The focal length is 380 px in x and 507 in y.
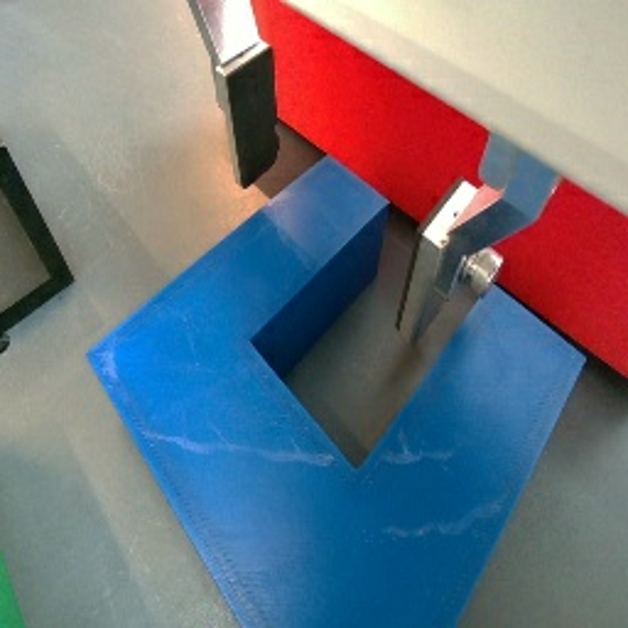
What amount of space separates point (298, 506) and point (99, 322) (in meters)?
0.104

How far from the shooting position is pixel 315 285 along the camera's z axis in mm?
124

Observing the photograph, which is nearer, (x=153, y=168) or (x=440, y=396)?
(x=440, y=396)

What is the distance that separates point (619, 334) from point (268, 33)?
174mm

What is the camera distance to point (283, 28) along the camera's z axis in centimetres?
17.7

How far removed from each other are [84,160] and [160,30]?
11.3 cm

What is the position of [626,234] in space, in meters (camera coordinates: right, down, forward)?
(0.095, -0.018, 0.113)

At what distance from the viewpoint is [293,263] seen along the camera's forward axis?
0.122m

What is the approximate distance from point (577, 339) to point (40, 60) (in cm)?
31.9

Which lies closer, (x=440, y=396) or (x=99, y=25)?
(x=440, y=396)

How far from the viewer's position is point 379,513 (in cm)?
8.6

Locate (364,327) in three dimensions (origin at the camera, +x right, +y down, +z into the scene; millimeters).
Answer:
(22, 4, 148)

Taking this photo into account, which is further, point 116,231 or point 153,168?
point 153,168

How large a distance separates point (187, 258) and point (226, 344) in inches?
2.68

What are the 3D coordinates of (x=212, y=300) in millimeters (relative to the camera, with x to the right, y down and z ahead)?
(-28, -3, 115)

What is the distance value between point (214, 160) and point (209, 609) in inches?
6.01

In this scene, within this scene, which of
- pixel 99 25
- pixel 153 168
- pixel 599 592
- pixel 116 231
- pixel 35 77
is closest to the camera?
pixel 599 592

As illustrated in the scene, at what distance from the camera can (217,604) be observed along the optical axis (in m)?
0.104

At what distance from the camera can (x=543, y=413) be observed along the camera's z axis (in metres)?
0.099

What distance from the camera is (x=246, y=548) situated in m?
0.082

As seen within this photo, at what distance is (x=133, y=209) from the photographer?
0.585 ft

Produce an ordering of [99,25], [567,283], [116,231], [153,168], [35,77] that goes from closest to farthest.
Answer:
[567,283], [116,231], [153,168], [35,77], [99,25]

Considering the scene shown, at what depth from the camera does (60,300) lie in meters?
0.153
